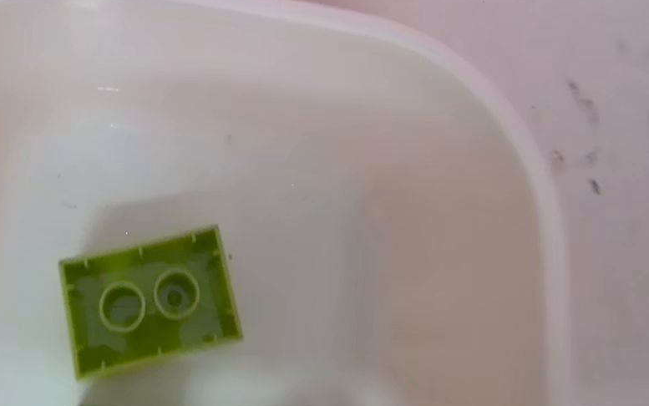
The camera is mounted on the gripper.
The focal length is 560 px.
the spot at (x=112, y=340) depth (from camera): 5.9 inches
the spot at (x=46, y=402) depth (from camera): 6.2 inches
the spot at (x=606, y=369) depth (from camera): 8.5 inches
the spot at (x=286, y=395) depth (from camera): 7.1 inches
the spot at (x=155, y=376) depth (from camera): 6.6 inches
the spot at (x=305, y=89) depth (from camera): 6.5 inches
